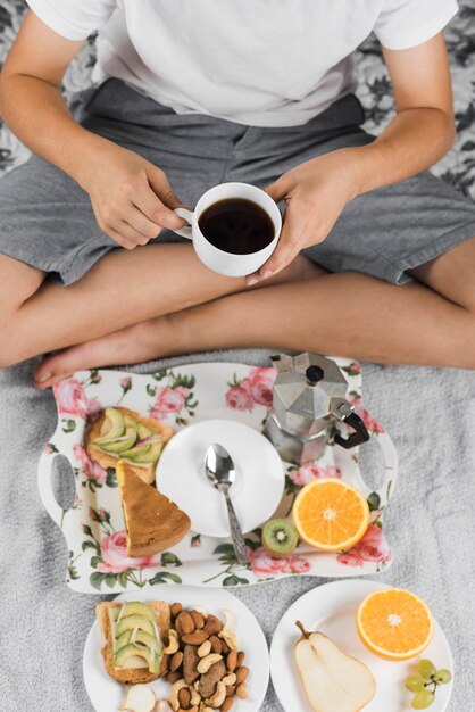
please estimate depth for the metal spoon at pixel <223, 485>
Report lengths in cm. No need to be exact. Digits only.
123

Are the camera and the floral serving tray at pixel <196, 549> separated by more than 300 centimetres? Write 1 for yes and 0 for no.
0

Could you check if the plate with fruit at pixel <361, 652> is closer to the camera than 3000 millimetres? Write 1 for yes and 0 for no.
1

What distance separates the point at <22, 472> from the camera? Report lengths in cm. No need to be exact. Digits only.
131

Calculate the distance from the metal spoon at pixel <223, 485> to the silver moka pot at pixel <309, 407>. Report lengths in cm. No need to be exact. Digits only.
14

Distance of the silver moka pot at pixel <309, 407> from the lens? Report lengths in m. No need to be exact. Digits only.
1.18

